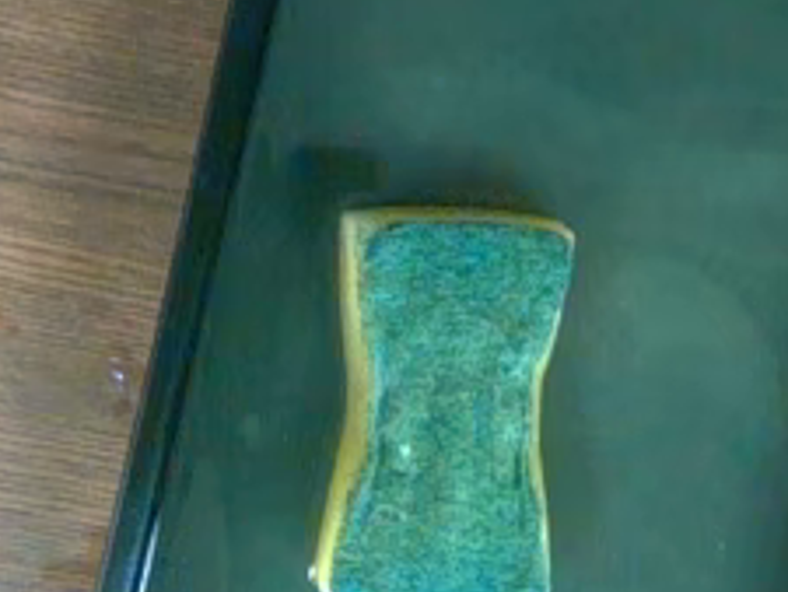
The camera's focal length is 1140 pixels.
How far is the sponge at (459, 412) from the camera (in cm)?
27.1
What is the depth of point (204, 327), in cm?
28.2
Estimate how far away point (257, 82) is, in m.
0.285
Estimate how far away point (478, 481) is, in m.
0.270
